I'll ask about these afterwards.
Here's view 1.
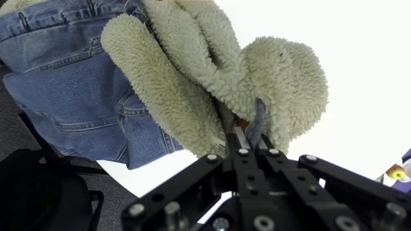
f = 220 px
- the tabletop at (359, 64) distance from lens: 59.7 cm
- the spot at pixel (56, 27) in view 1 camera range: 41.2 cm
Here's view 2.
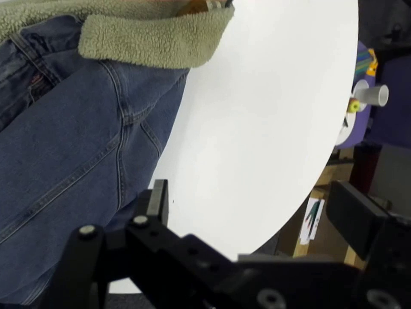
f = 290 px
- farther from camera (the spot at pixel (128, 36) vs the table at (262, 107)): the table at (262, 107)
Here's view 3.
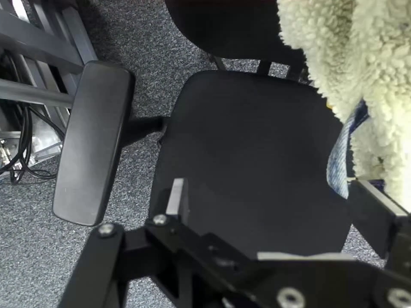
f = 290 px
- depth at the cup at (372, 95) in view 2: 128.1 cm
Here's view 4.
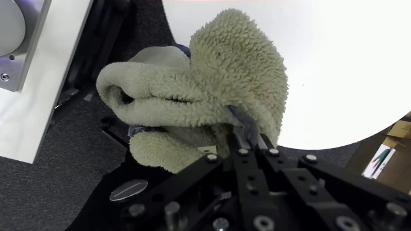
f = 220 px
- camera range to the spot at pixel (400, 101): 81.4 cm
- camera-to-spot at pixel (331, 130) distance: 80.2 cm
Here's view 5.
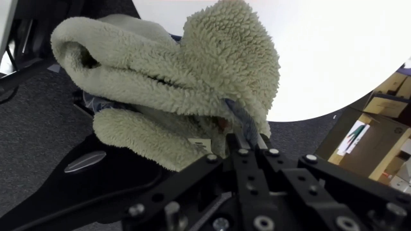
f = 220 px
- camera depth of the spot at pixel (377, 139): 182.6 cm
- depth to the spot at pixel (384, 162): 177.3 cm
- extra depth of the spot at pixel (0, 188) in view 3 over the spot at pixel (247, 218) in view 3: 57.7 cm
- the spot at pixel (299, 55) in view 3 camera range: 52.8 cm
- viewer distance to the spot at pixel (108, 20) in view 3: 113.9 cm
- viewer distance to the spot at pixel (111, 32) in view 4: 112.4 cm
